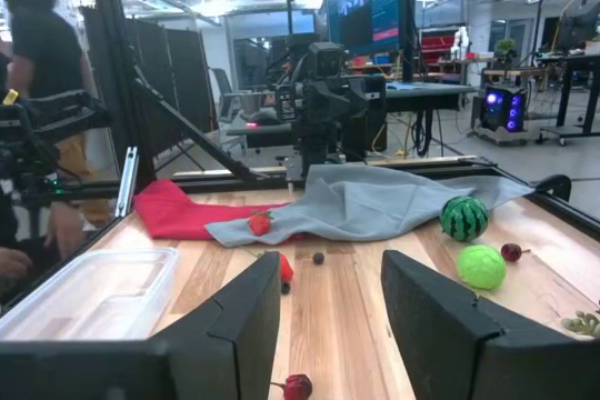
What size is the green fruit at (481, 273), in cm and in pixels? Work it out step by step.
True size ≈ 4.5 cm
Opposite edges: (481, 246), (481, 288)
Size in the image = 288 - 246 = 42 px
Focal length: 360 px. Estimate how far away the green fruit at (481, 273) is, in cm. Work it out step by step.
Depth = focal length * true size / size in the image = 360 * 4.5 / 42 = 38.6 cm
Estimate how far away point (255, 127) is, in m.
1.12
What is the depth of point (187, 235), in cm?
55.8
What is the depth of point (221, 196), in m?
0.75
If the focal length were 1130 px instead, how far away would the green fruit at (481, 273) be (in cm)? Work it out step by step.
Depth = focal length * true size / size in the image = 1130 * 4.5 / 42 = 121.1 cm
